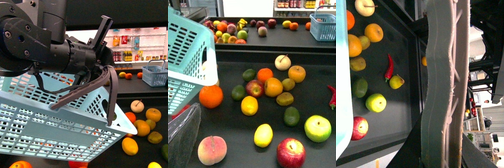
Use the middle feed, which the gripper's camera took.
**Question:** how far ahead along the gripper direction is the red apple seen at x=291, y=153
(in millimeters) Reply in plain English.
**Answer:** For the fingertips to be even with the red apple seen at x=291, y=153, the arm must advance 207 mm.

**Question:** In the wrist image, what vertical offset does the red apple seen at x=291, y=153 have from the end effector's pointing axis (millimeters)? Reply in plain English.
**Answer:** Looking through the wrist camera, the vertical separation between the gripper's forward line and the red apple seen at x=291, y=153 is 352 mm down.

**Question:** Looking at the image, is the red apple seen at x=291, y=153 situated on the gripper's left or right? Reply in plain English.
**Answer:** With respect to the fingers, the red apple seen at x=291, y=153 is located on the right.

